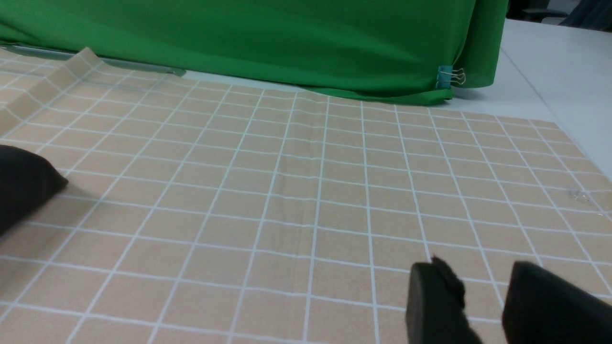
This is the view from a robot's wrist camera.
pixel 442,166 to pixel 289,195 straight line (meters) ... 0.186
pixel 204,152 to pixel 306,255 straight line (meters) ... 0.184
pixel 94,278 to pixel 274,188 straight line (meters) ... 0.174
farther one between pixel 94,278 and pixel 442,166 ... pixel 442,166
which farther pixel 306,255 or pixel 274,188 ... pixel 274,188
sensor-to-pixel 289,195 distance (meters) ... 0.415
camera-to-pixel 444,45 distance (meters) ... 0.615
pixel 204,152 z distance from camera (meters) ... 0.464
